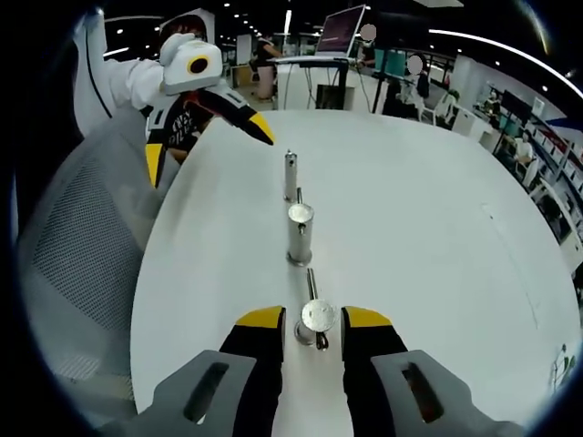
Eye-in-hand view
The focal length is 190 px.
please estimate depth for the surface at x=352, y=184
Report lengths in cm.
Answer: Approximately 27.6 centimeters.
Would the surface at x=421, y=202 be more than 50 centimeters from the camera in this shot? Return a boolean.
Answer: False
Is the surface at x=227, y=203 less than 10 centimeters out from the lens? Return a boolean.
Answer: False
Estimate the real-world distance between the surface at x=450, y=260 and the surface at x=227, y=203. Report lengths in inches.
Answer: I get 11.9 inches.
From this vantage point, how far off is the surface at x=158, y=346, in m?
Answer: Its depth is about 0.117 meters.
